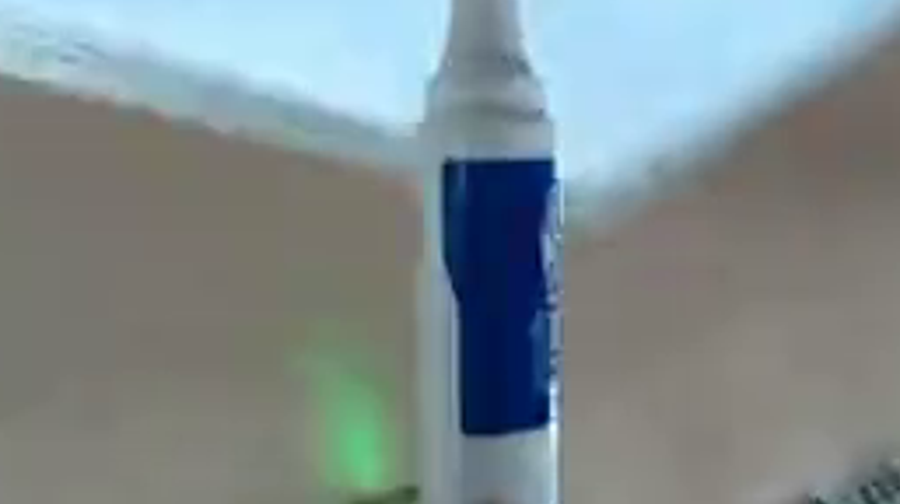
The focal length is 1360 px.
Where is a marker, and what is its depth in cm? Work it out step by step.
Location: (488, 138)
Endpoints: (425, 455), (555, 455)
Size in the image = 555 - 425 = 130 px
True size ~ 1.3 cm
Distance from the camera = focal length * true size / size in the image = 1360 * 1.3 / 130 = 13.6 cm
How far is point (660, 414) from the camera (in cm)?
94.4
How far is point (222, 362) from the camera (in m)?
0.61
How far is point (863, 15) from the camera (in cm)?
51.8
